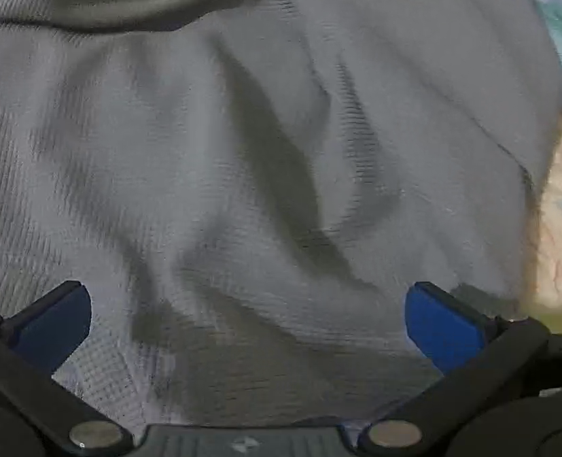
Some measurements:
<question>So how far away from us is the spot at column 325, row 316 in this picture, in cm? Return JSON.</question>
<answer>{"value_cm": 19.1}</answer>
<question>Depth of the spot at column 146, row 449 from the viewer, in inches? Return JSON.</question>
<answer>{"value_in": 2.3}</answer>
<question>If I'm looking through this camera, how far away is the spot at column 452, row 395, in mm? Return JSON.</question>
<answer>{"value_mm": 70}</answer>
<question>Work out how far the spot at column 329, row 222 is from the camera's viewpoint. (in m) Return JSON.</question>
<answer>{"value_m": 0.213}</answer>
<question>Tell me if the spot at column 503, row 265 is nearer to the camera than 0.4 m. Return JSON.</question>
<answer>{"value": true}</answer>
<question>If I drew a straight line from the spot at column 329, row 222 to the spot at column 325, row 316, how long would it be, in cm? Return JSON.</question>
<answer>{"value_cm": 4.2}</answer>
